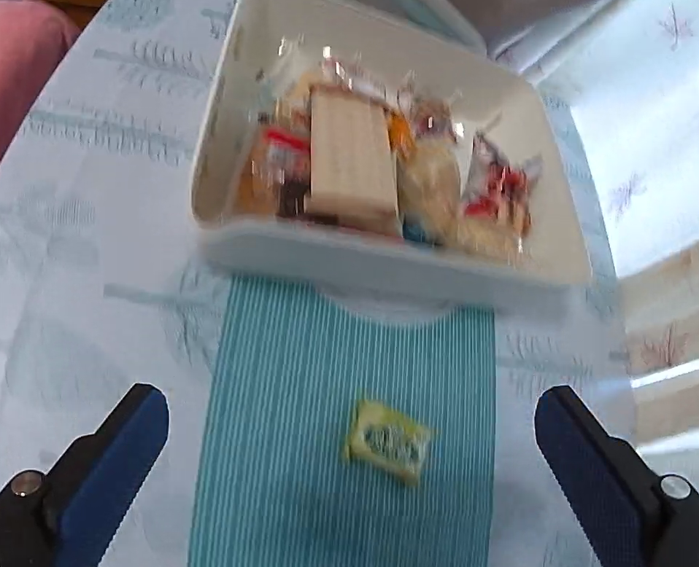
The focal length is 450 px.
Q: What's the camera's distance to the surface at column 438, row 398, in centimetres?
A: ~33.8 centimetres.
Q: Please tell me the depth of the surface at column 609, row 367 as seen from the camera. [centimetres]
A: ~44.3 centimetres.
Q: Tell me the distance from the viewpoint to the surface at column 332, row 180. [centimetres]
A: ~26.7 centimetres.
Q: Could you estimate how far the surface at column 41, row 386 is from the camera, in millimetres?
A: ~225 millimetres.
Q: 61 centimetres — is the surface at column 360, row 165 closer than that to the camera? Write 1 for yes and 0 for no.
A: 1
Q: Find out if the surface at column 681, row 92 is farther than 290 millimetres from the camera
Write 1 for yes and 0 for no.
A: 1
